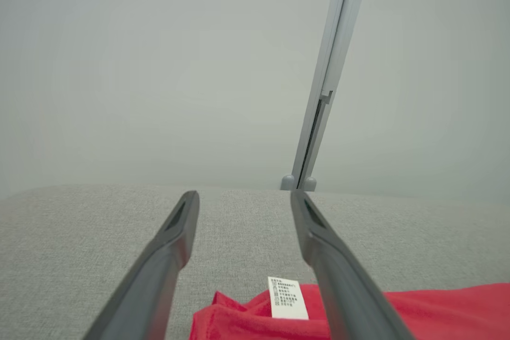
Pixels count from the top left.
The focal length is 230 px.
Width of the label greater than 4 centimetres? nope
